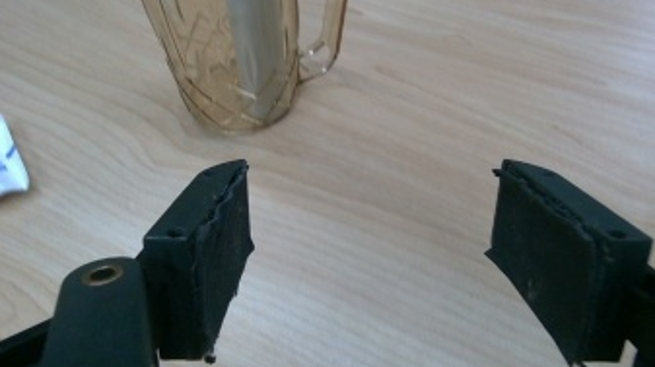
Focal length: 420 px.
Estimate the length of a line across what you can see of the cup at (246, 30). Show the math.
True span ≈ 10.3 cm
Opposite edges: (154, 30), (341, 30)
Span in the image = 341 - 154 = 187 px
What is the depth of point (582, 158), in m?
0.238
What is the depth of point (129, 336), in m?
0.053
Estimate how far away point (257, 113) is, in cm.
23.7
